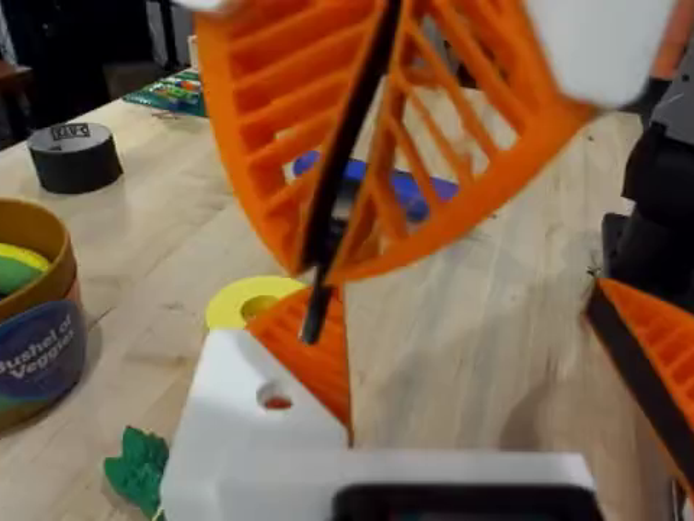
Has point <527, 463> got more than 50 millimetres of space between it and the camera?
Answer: Yes.
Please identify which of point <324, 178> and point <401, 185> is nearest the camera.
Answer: Point <324, 178>.
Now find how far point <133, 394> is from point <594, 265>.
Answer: 417 millimetres.
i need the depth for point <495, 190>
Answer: 115 millimetres.
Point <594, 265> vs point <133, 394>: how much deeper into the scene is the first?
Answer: 151 millimetres.
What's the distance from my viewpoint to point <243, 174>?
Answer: 132 millimetres.
